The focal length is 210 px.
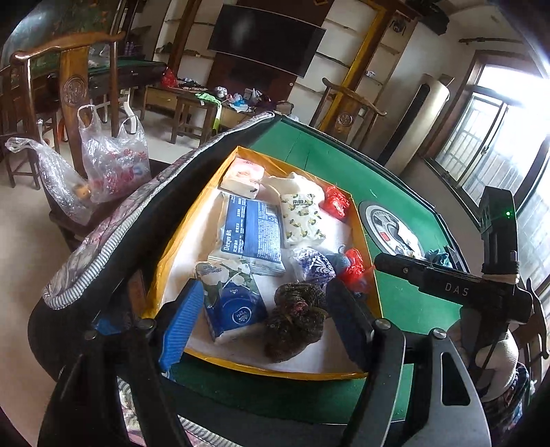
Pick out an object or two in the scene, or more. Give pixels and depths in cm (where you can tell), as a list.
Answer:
- yellow box (179,241)
- brown plush hen (296,320): 15.6 cm

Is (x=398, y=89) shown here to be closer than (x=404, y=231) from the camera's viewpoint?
No

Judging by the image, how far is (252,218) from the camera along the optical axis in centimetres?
25.8

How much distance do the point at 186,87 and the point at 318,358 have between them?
289.9 centimetres

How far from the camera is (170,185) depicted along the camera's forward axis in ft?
0.871

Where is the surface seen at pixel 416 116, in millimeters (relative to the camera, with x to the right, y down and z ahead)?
(1530, -1116, 1520)

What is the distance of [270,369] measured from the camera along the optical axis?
15.7 centimetres

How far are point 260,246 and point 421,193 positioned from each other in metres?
2.155

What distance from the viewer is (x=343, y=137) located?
1.193 metres

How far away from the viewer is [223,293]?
6.66 inches

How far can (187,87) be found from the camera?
2115mm

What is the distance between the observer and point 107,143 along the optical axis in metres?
0.494

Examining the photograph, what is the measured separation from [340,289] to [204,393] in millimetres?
137

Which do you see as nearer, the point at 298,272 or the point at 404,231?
the point at 298,272

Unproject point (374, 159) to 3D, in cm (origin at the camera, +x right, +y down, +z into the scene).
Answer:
(130.2, -80.0, 219.0)

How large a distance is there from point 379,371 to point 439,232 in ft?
2.806

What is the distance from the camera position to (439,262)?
341 millimetres

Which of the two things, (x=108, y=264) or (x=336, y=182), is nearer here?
(x=108, y=264)
